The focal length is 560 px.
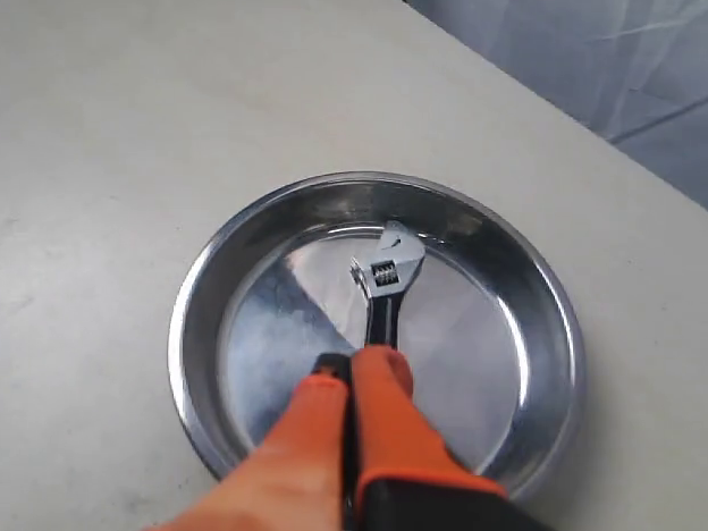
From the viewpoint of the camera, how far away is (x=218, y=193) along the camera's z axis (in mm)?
416

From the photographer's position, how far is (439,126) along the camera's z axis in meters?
0.466

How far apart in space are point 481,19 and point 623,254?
324mm

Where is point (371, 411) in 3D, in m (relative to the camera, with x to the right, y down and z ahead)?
(0.003, 0.024, 0.092)

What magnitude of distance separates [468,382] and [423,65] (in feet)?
0.992

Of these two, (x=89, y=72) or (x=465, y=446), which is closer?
(x=465, y=446)

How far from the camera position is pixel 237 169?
429 millimetres

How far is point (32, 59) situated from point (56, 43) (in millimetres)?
27

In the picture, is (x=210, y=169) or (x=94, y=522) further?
(x=210, y=169)

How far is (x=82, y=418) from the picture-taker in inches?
12.76

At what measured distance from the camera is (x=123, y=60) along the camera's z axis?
489 mm

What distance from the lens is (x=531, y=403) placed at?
12.83 inches

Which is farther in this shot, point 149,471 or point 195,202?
point 195,202

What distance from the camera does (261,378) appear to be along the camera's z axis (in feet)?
1.119

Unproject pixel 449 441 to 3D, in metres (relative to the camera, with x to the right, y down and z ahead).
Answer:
(0.055, 0.101, 0.327)

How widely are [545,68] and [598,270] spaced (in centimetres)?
26.7

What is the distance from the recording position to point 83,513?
29.8 centimetres

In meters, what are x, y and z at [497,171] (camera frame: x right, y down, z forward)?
(0.114, -0.075, 0.443)

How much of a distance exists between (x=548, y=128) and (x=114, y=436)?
0.398m

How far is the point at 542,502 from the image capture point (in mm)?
315

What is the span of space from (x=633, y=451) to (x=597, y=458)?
2.3 cm
